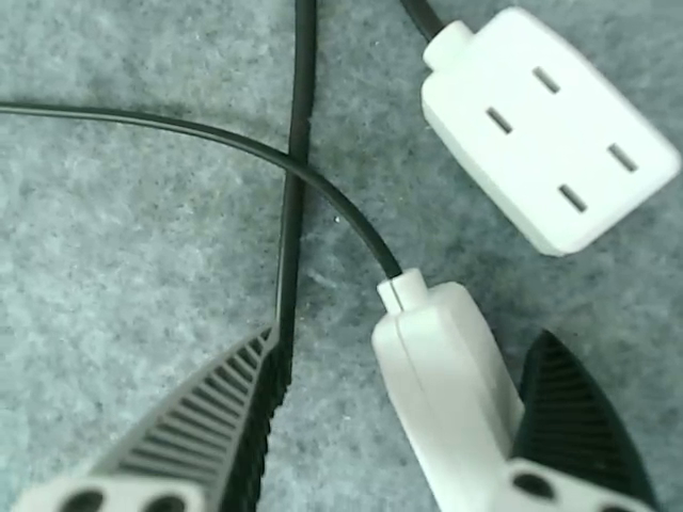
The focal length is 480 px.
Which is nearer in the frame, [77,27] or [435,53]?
[435,53]

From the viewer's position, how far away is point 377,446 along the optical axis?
13.4 cm

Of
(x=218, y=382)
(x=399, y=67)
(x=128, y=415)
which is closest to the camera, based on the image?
(x=218, y=382)

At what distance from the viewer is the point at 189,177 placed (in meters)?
0.134

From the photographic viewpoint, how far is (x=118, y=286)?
142 millimetres

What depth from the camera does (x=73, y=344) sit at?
0.480 ft

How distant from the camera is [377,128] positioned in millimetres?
124

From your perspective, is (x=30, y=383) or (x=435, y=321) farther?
(x=30, y=383)

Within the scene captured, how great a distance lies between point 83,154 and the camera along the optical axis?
13.8 cm

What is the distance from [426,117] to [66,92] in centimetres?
10.1

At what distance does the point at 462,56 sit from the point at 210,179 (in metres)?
0.072

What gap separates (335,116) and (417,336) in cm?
6.0

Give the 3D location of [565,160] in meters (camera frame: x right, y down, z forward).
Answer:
(0.045, -0.019, 0.097)

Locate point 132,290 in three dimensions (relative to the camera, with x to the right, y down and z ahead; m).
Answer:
(-0.060, 0.010, 0.141)

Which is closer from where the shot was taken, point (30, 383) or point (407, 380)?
point (407, 380)

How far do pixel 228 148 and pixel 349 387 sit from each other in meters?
0.074

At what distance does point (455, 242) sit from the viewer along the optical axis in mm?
124

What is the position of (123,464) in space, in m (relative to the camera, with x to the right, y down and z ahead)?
(-0.035, 0.033, 0.077)

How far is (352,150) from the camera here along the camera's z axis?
0.126 m

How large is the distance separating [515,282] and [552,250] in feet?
0.072

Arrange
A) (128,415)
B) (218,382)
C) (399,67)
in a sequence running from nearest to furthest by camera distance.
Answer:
1. (218,382)
2. (399,67)
3. (128,415)

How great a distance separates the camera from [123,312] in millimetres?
142

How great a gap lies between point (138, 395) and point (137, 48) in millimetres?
99
